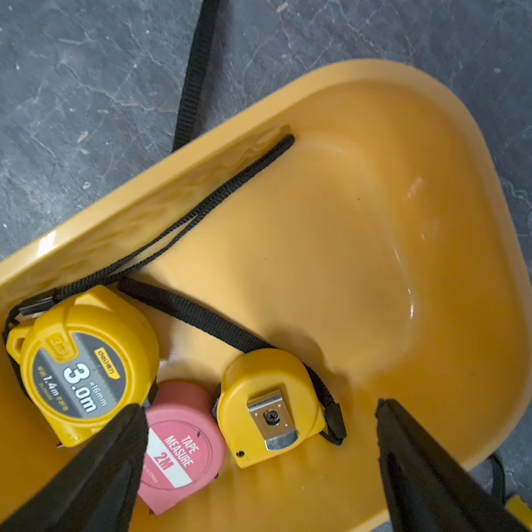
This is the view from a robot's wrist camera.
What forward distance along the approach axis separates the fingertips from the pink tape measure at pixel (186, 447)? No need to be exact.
4 centimeters
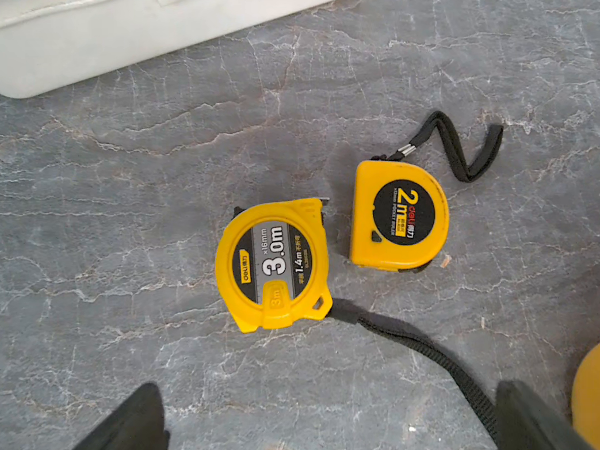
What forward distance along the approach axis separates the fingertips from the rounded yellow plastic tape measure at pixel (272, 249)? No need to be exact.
10 centimeters
